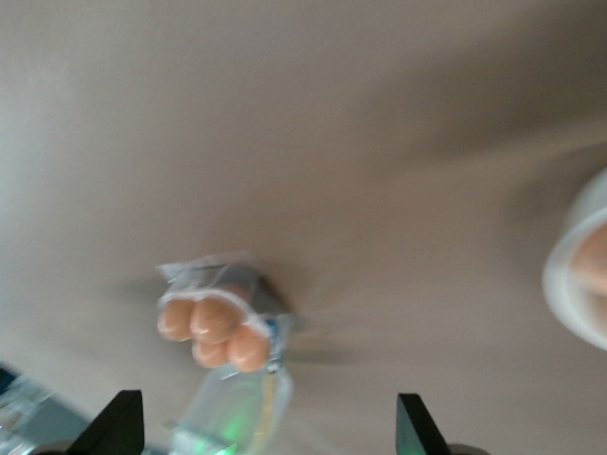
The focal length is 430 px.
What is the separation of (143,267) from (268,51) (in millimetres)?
300

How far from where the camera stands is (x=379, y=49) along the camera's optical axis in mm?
199

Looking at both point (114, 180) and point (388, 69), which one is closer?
point (388, 69)

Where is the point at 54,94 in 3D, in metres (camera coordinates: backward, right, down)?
(-0.305, -0.175, -0.093)

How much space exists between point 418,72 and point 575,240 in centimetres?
9.9

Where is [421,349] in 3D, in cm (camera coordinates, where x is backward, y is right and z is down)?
(-35.9, 9.9, 10.3)

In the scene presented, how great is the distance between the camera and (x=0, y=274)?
0.641 m

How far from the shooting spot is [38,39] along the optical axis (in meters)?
0.273

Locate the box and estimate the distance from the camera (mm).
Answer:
(216,322), 354 mm

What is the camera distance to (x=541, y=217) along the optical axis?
0.739ft

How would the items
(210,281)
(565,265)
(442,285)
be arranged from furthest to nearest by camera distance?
1. (210,281)
2. (442,285)
3. (565,265)

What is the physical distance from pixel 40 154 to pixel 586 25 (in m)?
0.387

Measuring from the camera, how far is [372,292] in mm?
329

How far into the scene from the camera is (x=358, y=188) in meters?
0.262

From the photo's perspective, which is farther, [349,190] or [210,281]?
[210,281]

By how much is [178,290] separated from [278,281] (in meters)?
0.094

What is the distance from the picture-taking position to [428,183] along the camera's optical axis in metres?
0.239

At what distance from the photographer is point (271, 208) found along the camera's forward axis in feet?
0.999
